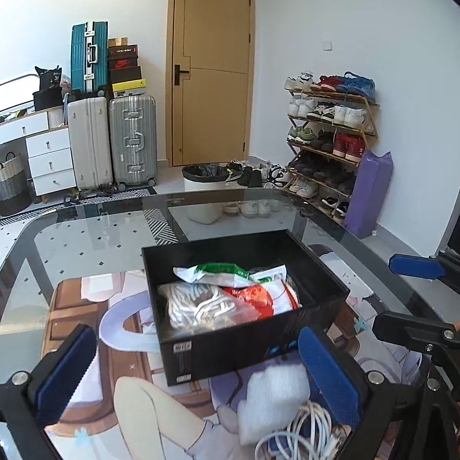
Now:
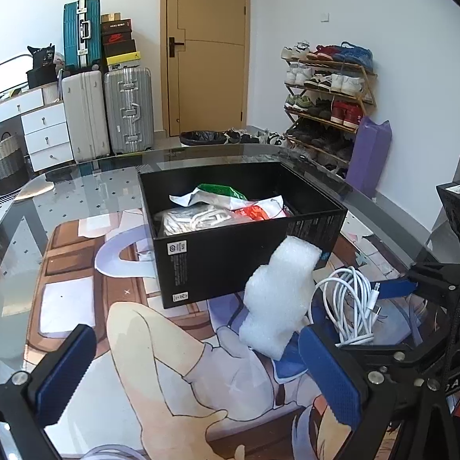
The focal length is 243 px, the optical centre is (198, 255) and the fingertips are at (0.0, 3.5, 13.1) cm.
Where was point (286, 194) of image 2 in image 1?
[290, 262]
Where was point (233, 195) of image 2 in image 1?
[237, 272]
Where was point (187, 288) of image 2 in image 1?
[190, 372]
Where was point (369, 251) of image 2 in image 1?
[368, 315]
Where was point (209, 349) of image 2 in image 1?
[209, 426]
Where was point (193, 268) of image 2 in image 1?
[197, 359]
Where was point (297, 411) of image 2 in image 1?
out of view
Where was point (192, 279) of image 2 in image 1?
[195, 367]
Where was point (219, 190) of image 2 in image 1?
[223, 268]
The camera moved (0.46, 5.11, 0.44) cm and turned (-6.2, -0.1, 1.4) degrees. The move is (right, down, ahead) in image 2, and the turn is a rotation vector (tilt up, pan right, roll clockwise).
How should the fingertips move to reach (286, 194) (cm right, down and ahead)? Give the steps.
Same point in image 1: (290, 262)
Lens distortion: too large to triangulate
Depth by eye ≈ 27.5 cm
Right of the camera ≈ 10.8 cm
Down from the camera ≈ -7.5 cm
Offset = (right, down, depth) - fingertips = (10.8, -7.5, 27.5) - (0.0, 3.5, 13.1) = (10.8, -11.0, 14.4) cm
Between the fingers? no
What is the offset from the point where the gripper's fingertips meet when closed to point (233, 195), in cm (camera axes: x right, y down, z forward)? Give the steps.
Same point in image 1: (237, 272)
Lens distortion: small
With the camera's turn undone = (237, 272) rotated by (6.2, 0.1, -1.4) degrees = (237, 245)
Disparity in y = 245 - 195 = 50 px
Pixels from centre = 245 - 255 = -10 px
Depth = (focal length × move down - pixels from centre × move ahead) / disparity = (243 × 5.11 - (-10) × 0.44) / 50 = (1241.73 - (-4.4)) / 50 = 1246.13 / 50 = 24.9 cm
Right of the camera ≈ 3.7 cm
Down from the camera ≈ -6.3 cm
Offset = (right, down, depth) - fingertips = (3.7, -6.3, 24.9) - (0.0, 3.5, 13.1) = (3.7, -9.8, 11.8) cm
Between the fingers? no
